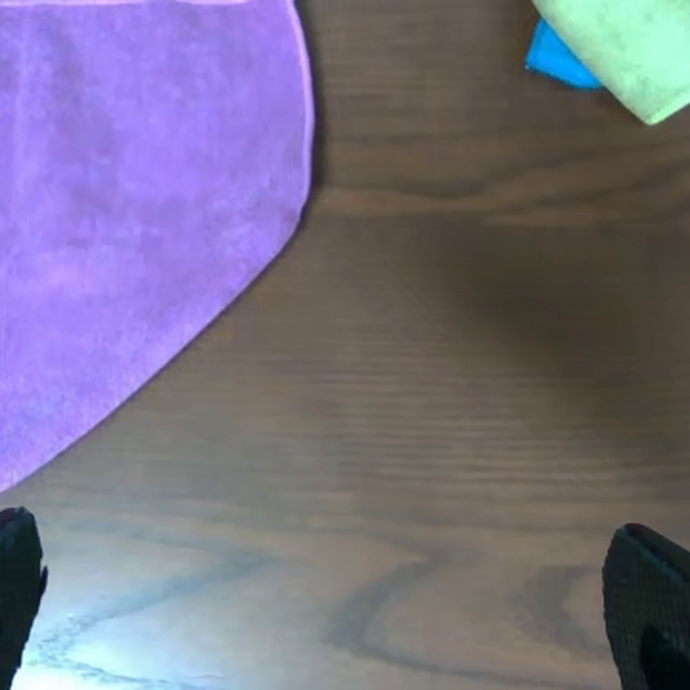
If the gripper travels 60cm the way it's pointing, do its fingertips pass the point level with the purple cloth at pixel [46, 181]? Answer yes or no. yes
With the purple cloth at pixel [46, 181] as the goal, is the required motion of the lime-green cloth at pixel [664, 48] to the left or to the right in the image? left
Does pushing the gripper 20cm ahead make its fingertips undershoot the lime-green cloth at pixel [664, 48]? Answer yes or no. yes
